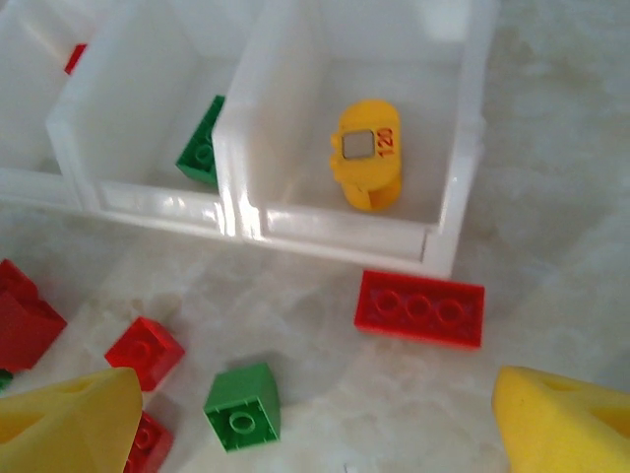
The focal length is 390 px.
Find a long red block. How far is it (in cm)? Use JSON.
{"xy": [31, 324], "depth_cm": 25.0}
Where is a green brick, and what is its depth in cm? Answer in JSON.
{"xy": [241, 409], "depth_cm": 20.3}
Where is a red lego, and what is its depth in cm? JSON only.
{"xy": [401, 305], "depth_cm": 20.7}
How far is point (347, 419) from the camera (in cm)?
21.1
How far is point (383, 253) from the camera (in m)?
0.208
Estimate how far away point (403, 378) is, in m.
0.212
